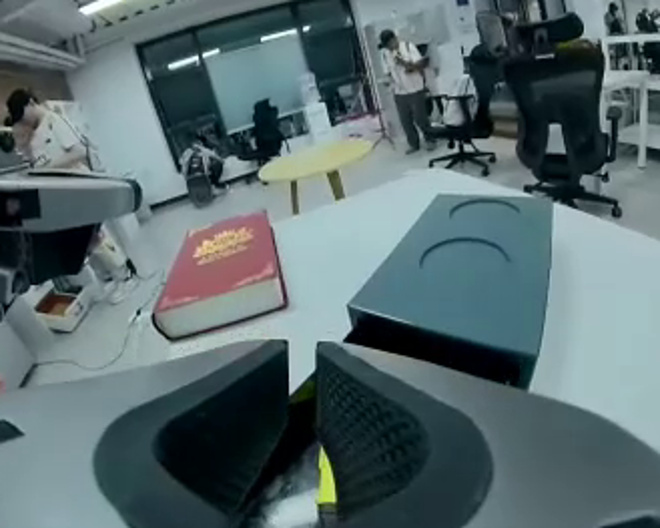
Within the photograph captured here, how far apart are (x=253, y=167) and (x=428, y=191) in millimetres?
4094

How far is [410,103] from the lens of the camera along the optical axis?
127.07 inches

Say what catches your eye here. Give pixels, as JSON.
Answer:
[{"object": "yellow screwdriver", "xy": [323, 472]}]

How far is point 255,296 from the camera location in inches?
15.50

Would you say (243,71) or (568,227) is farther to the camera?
(243,71)

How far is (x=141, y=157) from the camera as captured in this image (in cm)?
394.2

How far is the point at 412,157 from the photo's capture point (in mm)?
3398

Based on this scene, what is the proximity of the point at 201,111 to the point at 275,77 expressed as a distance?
1300mm

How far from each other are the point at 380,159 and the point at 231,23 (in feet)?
10.24

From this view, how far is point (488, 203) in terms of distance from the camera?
359 mm

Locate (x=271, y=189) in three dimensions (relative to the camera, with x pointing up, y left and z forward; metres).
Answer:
(0.923, 0.729, 3.688)

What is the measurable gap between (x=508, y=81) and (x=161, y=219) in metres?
4.16

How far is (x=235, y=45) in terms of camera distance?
12.113ft

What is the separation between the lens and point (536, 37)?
1.02 metres

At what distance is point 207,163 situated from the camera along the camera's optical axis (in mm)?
3863

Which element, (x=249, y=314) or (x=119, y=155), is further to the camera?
(x=119, y=155)

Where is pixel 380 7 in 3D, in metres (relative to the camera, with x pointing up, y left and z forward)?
(4.005, -0.920, 3.764)

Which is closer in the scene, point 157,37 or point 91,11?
point 91,11
